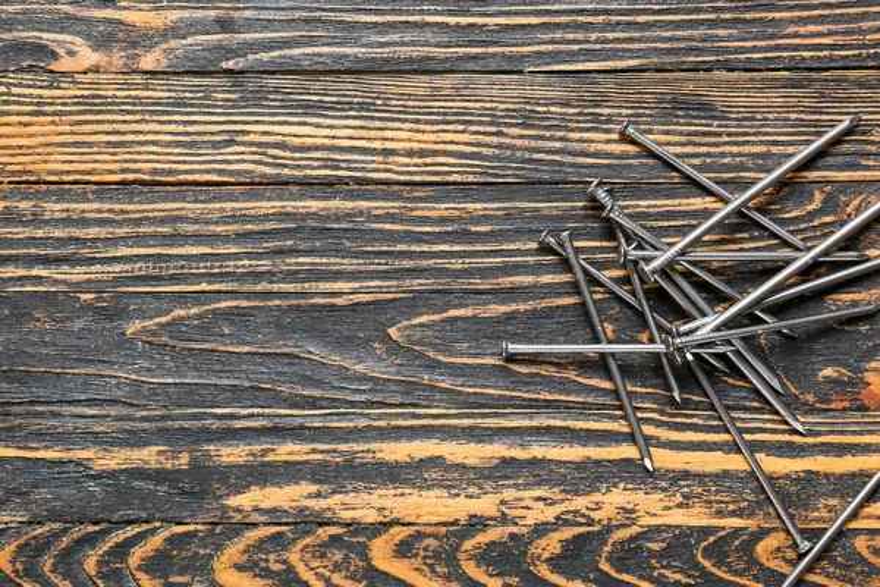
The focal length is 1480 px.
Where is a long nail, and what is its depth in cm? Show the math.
Pixel: (609, 358)
Opposite edges: (565, 232), (653, 470)
Size in the image = sqrt((653 - 565)^2 + (470 - 232)^2) = 254 px
True size ≈ 10.0 cm
Depth = focal length * true size / size in the image = 1480 * 10.0 / 254 = 58.3 cm
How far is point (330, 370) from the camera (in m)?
0.58
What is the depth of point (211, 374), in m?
0.58
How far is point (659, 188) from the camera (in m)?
0.60
